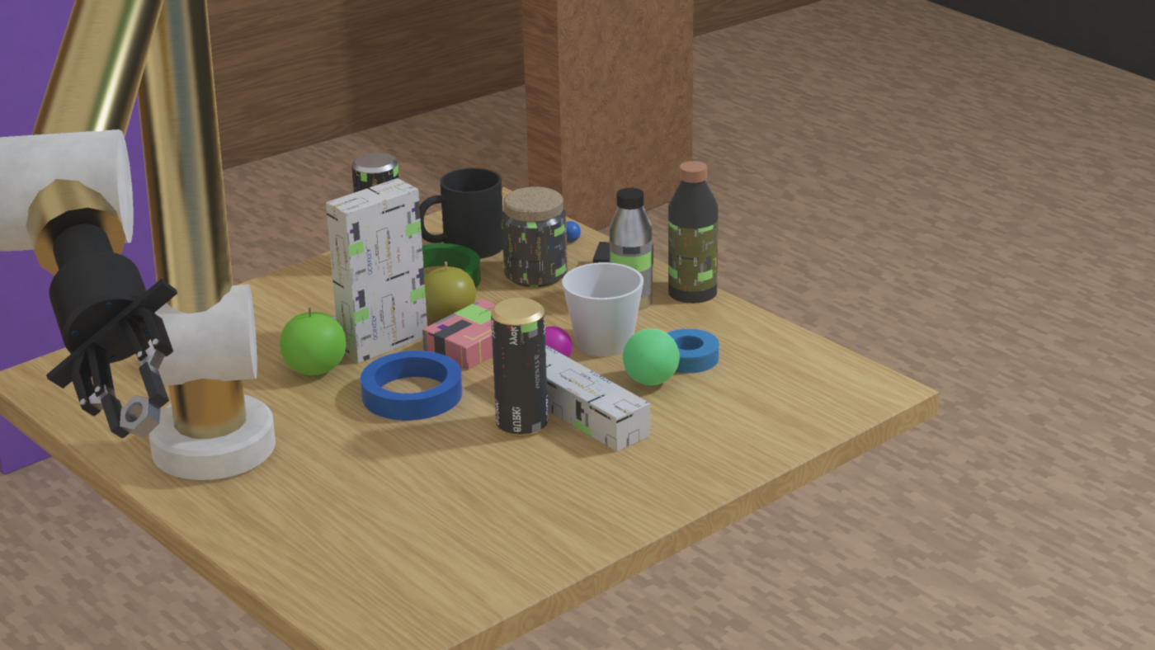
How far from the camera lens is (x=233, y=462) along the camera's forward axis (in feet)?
6.421

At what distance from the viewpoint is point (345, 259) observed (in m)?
2.113

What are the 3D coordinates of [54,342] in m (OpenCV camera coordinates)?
(-0.921, 0.031, 3.541)

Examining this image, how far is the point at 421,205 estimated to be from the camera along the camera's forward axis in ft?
7.732

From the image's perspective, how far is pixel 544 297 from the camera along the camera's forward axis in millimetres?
2293

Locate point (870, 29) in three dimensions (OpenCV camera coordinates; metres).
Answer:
(0.802, -0.809, 5.506)

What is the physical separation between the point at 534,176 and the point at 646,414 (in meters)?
2.390

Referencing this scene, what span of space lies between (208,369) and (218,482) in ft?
0.388

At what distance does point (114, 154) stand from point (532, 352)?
0.524 meters

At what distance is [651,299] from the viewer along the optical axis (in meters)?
2.268

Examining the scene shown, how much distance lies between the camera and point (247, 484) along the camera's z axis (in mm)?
1956

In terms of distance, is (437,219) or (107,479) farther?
(437,219)

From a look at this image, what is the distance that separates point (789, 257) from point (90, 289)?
2.891 meters

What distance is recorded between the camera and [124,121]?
5.502ft

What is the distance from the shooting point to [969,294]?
410.3 centimetres

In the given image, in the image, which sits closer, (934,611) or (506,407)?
(506,407)

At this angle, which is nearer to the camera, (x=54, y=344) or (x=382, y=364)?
(x=382, y=364)

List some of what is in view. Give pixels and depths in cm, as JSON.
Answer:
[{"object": "box", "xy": [378, 268], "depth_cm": 213.6}, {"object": "nut", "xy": [139, 416], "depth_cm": 146.5}]
